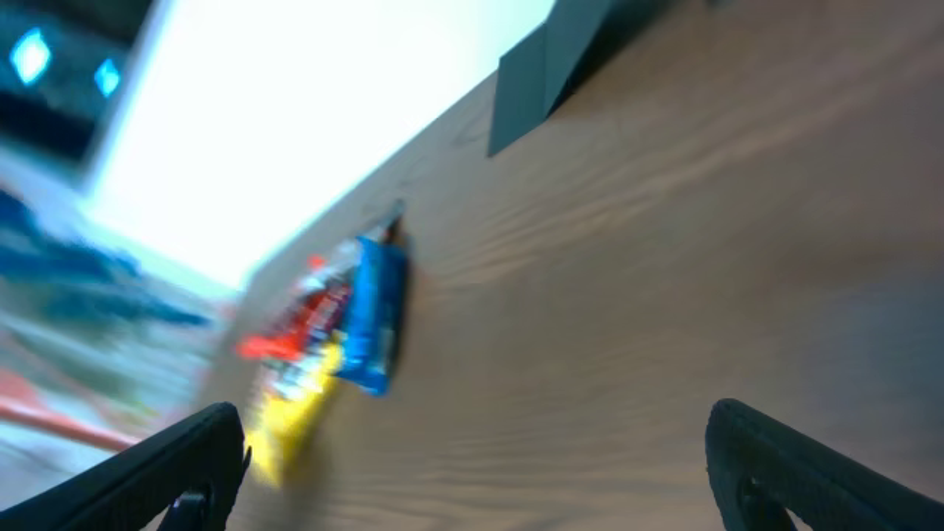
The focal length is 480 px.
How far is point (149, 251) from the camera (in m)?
1.190
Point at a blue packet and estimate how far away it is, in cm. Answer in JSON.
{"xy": [378, 285], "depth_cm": 46.9}
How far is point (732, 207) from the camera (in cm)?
26.4
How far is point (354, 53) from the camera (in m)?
0.683
